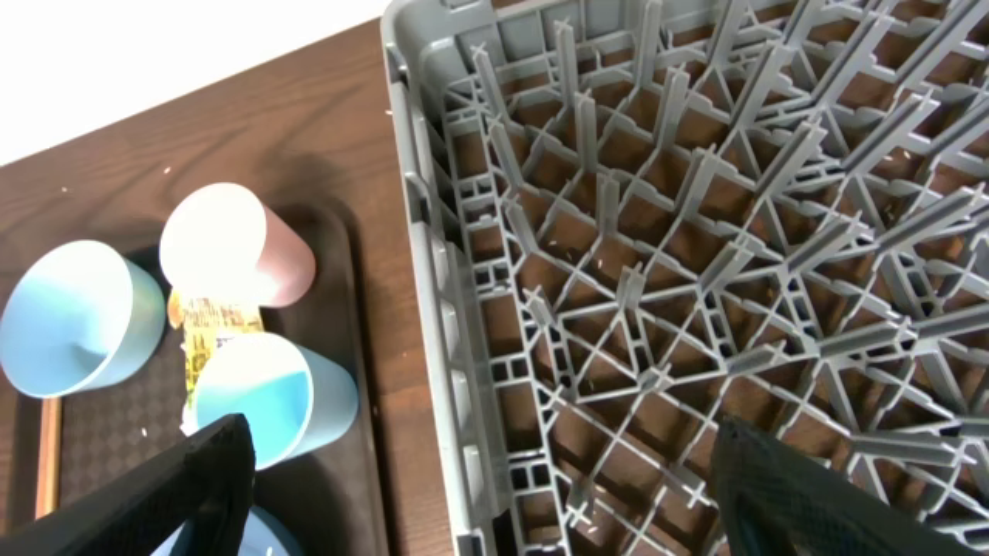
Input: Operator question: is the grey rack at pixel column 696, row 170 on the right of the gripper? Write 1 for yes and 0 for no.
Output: 1
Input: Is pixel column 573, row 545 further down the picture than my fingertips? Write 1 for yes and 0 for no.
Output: 1
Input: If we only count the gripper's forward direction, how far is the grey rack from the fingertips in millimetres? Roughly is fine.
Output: approx. 205mm
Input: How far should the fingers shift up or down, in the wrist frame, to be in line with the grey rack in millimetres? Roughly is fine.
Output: 9mm up
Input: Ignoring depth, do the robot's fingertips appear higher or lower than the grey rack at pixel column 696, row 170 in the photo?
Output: lower
